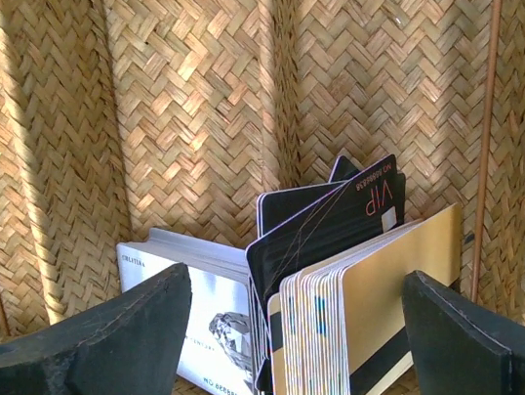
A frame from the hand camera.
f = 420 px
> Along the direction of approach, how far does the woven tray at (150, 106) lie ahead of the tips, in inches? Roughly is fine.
3 in
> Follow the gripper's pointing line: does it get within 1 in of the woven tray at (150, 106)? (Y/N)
N
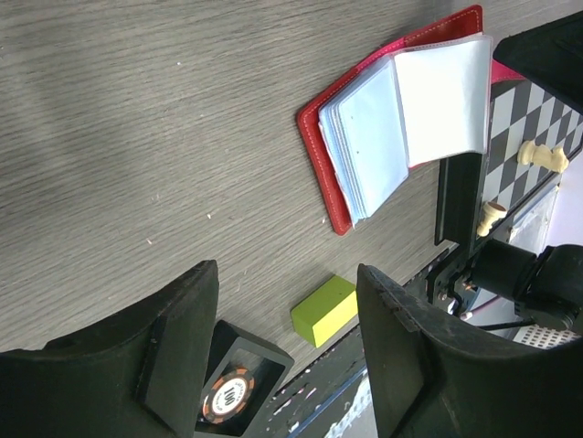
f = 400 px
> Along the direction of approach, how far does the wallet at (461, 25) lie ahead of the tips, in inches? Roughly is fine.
9 in
